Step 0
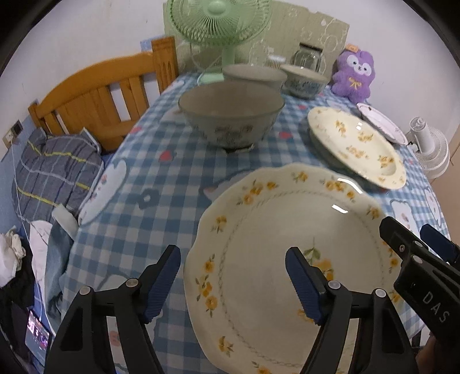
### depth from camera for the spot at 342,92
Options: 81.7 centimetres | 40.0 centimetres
40.0 centimetres

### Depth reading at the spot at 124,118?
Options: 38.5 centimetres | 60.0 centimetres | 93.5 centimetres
60.0 centimetres

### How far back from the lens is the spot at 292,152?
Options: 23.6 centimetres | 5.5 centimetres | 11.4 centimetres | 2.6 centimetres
23.6 centimetres

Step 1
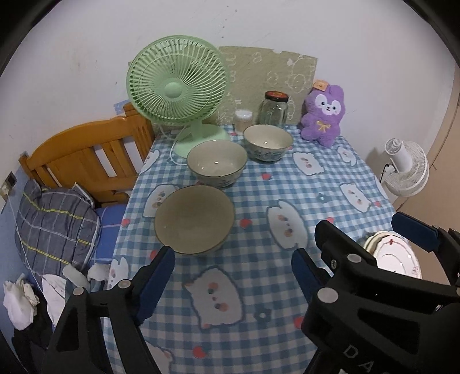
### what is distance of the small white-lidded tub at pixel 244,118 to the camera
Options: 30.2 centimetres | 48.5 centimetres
48.5 centimetres

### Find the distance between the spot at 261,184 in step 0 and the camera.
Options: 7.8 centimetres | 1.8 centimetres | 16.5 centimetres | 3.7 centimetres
16.5 centimetres

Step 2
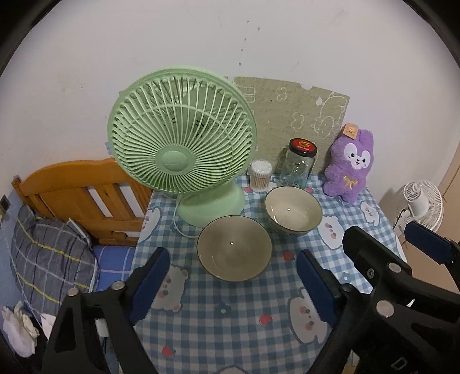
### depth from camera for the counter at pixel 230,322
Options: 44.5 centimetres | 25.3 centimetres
25.3 centimetres

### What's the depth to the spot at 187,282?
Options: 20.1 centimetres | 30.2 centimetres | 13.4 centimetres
30.2 centimetres

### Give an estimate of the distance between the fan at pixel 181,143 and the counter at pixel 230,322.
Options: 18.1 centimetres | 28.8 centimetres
28.8 centimetres

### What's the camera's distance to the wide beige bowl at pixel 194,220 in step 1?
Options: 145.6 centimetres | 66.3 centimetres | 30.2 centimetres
30.2 centimetres

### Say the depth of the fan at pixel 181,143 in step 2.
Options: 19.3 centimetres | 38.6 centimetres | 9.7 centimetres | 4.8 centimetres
19.3 centimetres

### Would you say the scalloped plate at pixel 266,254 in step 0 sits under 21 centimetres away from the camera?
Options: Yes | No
Yes

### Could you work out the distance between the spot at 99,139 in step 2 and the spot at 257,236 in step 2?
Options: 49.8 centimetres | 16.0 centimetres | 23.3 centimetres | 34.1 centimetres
49.8 centimetres

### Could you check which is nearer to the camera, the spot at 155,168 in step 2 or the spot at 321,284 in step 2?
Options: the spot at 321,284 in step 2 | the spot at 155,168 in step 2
the spot at 321,284 in step 2

